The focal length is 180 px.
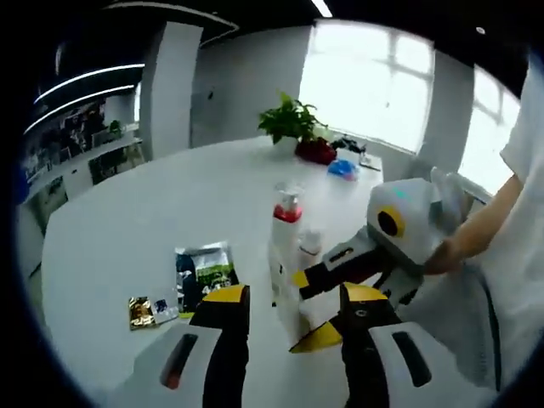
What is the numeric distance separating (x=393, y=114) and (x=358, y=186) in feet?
5.64

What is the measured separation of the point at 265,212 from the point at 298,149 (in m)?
0.71

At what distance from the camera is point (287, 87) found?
2074 millimetres

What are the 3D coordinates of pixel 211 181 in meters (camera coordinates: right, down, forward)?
(-0.292, -0.105, 0.631)

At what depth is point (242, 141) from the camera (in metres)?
1.35

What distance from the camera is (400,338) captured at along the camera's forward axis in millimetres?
49

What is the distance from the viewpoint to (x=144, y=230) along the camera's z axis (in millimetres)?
345

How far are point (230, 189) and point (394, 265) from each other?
21.83 inches

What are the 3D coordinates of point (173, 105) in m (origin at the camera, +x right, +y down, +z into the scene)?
(-1.648, -1.484, 1.873)

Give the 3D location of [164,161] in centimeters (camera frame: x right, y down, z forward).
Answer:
(-68.2, -26.0, 79.2)

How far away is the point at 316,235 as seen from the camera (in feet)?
0.83

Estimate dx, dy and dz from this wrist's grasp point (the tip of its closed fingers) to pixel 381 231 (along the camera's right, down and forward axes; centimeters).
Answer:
(8.6, -3.0, 2.2)

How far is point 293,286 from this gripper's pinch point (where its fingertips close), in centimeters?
5.4

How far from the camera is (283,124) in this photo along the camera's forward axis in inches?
35.27

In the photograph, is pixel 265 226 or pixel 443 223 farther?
pixel 265 226

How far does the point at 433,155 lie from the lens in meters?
1.63

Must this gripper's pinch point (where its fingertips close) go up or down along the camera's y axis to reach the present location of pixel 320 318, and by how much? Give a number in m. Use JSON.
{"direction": "down", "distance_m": 0.123}

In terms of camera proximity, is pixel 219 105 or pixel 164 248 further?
pixel 219 105

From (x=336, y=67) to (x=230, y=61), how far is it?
171.4cm

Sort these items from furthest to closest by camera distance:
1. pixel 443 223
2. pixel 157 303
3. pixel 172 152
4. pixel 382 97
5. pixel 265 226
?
pixel 172 152 > pixel 382 97 > pixel 265 226 > pixel 157 303 > pixel 443 223

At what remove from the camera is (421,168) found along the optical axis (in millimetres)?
1783

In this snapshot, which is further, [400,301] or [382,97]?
[382,97]

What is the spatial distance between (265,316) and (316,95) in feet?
8.07

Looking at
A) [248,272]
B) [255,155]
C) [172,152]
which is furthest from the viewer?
[172,152]

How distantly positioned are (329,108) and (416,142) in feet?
3.99

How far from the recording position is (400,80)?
1.45 m

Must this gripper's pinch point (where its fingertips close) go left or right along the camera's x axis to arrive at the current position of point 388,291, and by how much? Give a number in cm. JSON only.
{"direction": "right", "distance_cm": 8.8}
